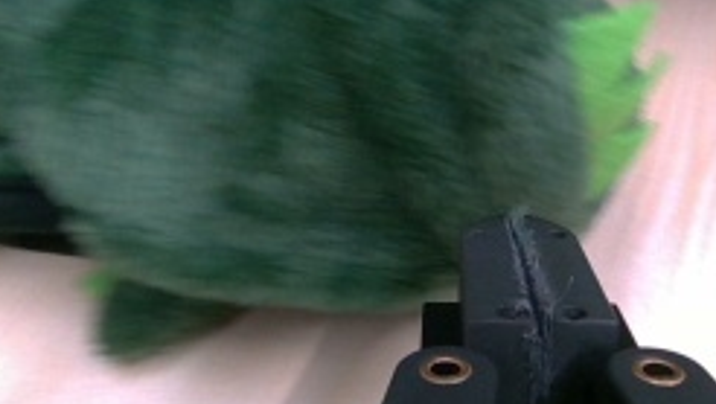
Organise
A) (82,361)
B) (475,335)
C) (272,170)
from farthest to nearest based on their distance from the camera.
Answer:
(82,361)
(272,170)
(475,335)

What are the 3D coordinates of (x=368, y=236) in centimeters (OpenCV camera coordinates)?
(0.2, 0.7, 12.8)

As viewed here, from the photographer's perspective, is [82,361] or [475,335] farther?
[82,361]

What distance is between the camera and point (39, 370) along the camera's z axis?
0.481ft

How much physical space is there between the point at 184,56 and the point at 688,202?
139 millimetres

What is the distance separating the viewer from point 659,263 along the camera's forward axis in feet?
0.533

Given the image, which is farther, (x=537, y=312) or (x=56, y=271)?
(x=56, y=271)

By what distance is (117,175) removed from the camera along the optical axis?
0.426ft

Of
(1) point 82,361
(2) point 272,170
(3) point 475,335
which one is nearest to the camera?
(3) point 475,335

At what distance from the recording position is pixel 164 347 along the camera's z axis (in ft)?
0.491

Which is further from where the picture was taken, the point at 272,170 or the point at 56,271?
the point at 56,271

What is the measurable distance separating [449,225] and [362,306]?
32 mm

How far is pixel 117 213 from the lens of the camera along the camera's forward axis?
129 mm

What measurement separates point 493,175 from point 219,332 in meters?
0.082

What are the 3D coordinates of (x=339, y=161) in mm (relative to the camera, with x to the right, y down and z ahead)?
(-3, -8, 126)

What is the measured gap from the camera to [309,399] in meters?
0.143

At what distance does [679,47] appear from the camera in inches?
8.24

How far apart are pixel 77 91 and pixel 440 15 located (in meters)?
0.071

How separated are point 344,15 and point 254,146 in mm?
30

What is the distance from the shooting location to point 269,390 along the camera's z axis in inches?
5.67

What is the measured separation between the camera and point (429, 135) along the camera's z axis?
11.5cm

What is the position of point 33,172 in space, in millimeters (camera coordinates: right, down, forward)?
(-67, -6, 145)

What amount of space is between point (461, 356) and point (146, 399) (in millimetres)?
95
